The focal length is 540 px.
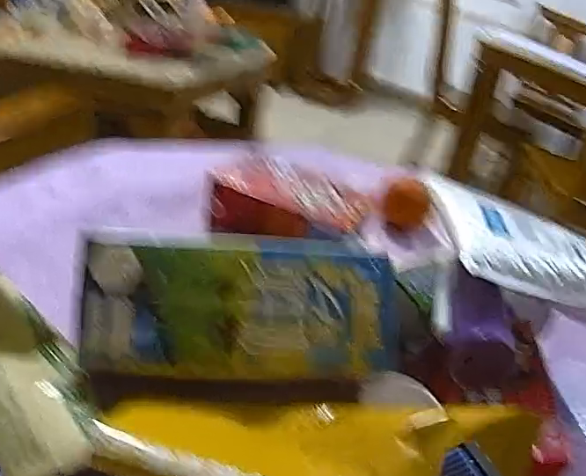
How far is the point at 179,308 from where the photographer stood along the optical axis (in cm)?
20.5

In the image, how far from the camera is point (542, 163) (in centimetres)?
166.3

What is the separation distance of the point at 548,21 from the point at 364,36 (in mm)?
1172

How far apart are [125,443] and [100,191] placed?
20.8 centimetres

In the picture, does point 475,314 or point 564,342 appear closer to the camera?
point 475,314

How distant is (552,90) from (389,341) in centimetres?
179.9

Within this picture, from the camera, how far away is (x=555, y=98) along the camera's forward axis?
9.292 ft

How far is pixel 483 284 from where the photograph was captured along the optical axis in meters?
0.221

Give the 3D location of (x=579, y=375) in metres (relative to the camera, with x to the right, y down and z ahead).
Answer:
(0.169, 0.073, 0.279)

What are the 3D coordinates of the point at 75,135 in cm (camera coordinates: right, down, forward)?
(-40.9, -20.4, 97.1)

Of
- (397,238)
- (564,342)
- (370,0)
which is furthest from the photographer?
(370,0)

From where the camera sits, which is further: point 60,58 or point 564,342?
point 60,58

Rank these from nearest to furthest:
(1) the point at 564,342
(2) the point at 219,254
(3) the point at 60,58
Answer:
1. (2) the point at 219,254
2. (1) the point at 564,342
3. (3) the point at 60,58

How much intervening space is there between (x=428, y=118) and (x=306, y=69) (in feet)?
4.399

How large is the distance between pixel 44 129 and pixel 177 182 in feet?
2.167

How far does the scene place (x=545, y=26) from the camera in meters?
2.923

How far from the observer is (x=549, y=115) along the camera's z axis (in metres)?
2.641

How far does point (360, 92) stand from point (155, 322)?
332.4 cm

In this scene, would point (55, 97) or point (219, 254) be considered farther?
point (55, 97)

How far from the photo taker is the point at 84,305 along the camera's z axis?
20.0 cm

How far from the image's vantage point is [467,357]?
209 millimetres

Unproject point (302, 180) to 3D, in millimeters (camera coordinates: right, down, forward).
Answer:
(6, -34, 325)

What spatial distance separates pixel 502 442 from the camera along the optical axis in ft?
0.545
